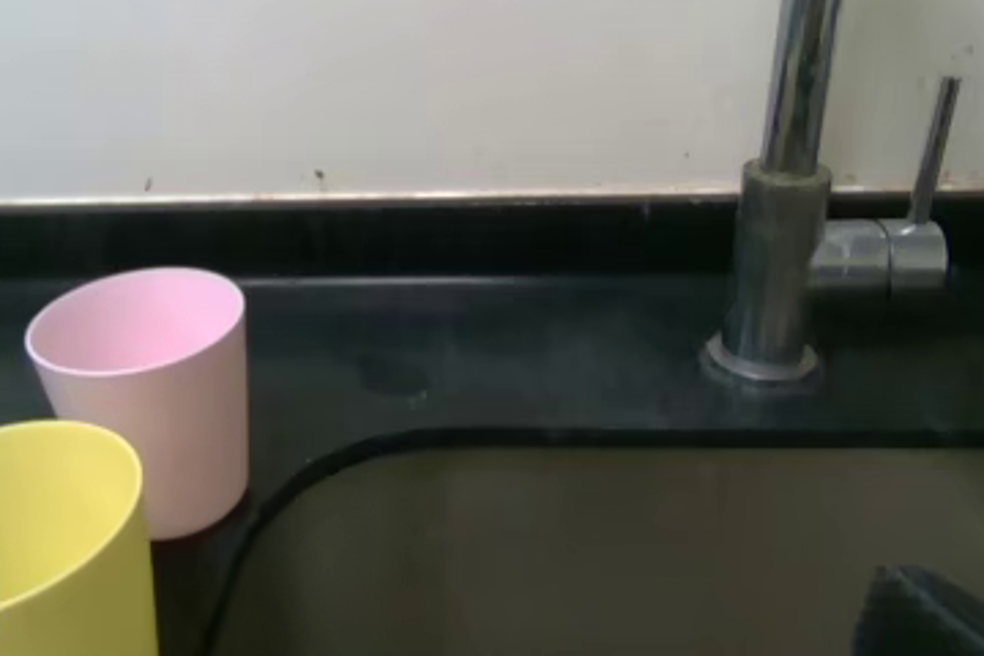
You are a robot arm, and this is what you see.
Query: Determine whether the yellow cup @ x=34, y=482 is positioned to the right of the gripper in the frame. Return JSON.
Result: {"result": false}
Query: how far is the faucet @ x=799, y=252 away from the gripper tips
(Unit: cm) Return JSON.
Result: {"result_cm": 34.5}
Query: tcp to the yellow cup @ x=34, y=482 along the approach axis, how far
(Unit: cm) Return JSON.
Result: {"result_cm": 13.9}
